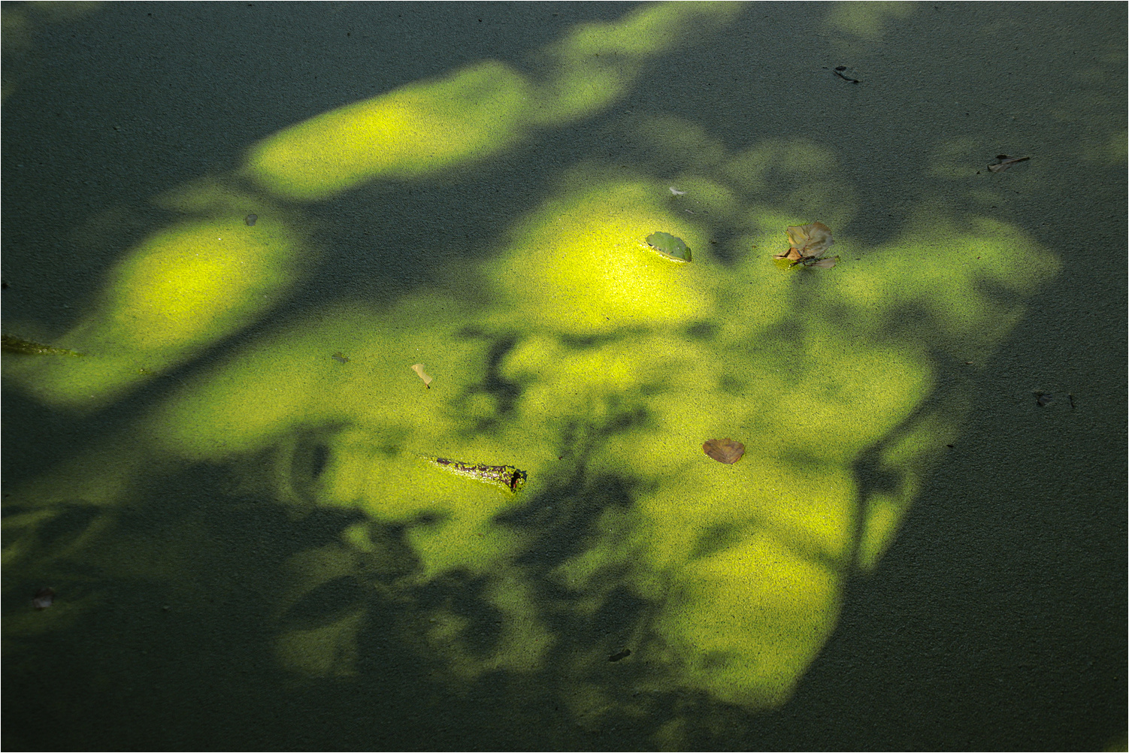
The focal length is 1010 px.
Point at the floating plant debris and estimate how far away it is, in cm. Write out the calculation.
Pixel: (482, 472)
Edges: (421, 458), (524, 481)
Apparent span = sqrt((524 - 421)^2 + (481 - 458)^2) = 106 px
True span: about 14.0 cm
Distance = focal length * true span / apparent span = 1010 * 14.0 / 106 = 133.4 cm
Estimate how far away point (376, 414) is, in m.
1.404
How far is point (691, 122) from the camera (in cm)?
182.1
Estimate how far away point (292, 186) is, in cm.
166.7
